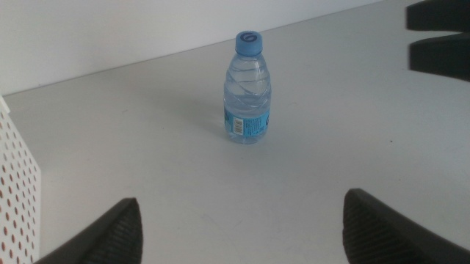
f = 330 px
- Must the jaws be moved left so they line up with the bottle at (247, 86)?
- No.
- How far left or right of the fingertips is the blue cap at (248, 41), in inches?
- Right by 0.5 in.
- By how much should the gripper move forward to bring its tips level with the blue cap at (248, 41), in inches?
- 11.4 in.
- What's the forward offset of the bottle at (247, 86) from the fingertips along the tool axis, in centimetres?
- 29.7 cm.
